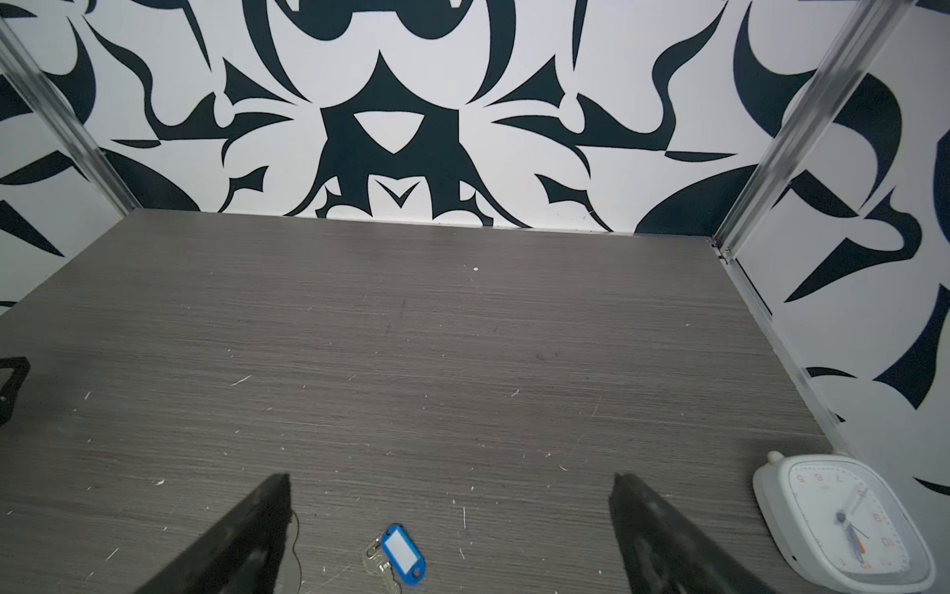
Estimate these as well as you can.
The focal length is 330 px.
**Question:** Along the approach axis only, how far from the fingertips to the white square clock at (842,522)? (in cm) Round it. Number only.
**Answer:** 10

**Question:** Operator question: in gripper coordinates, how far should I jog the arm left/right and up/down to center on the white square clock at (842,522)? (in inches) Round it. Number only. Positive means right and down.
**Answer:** [13, 7]

